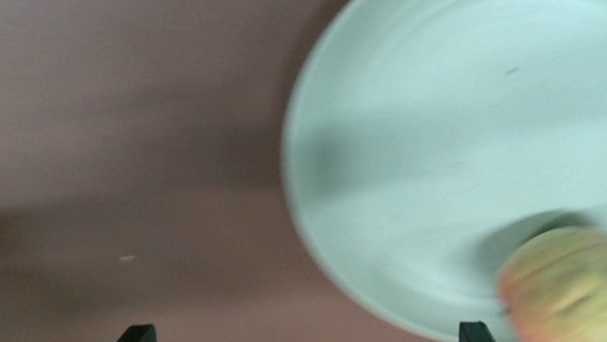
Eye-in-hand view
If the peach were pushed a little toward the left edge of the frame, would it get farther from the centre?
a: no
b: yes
a: no
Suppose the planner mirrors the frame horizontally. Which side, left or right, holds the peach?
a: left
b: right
a: left
